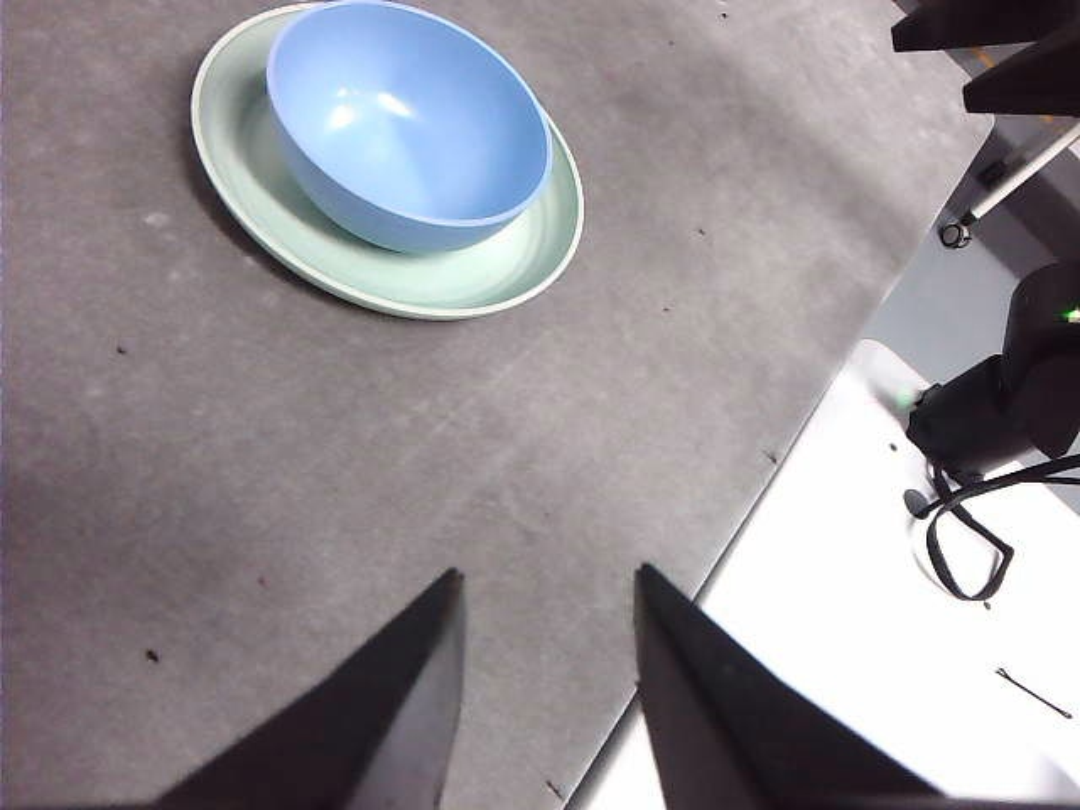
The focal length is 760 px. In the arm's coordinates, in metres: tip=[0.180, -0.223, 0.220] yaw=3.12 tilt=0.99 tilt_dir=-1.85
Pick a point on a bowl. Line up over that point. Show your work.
Bowl: at (409, 124)
Where the gripper would land: (354, 773)
Error right in the image ≈ -0.021 m (measured parallel to the ground, though from here the point appears right of the landing spot)
Error up in the image ≈ 0.319 m
Image right, in the arm's axes = (cos(yaw), sin(yaw)) = (cos(3.12), sin(3.12)) = (-1.000, 0.022)
Image up, in the arm's axes = (-sin(yaw), cos(yaw)) = (-0.022, -1.000)
Move = error right × image right + error up × image up = -0.021 × (-1.000, 0.022) + 0.319 × (-0.022, -1.000) = (0.014, -0.319) m
New position = tip + move = (0.180, -0.223) + (0.014, -0.319) = (0.194, -0.542) m
Length of the move = √(0.014² + (-0.319)²) = 0.319 m
Lined up already (within 0.02 m)? 0.319 ≥ 0.02, so no
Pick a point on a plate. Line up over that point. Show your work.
Plate: at (508, 272)
Where the gripper would land: (354, 773)
Error right in the image ≈ 0.044 m
Error up in the image ≈ 0.245 m
Image right, in the arm's axes = (cos(yaw), sin(yaw)) = (cos(3.12), sin(3.12)) = (-1.000, 0.022)
Image up, in the arm's axes = (-sin(yaw), cos(yaw)) = (-0.022, -1.000)
Move = error right × image right + error up × image up = 0.044 × (-1.000, 0.022) + 0.245 × (-0.022, -1.000) = (-0.049, -0.244) m
New position = tip + move = (0.180, -0.223) + (-0.049, -0.244) = (0.131, -0.467) m
Length of the move = √((-0.049)² + (-0.244)²) = 0.249 m
Lined up already (within 0.02 m)? 0.249 ≥ 0.02, so no
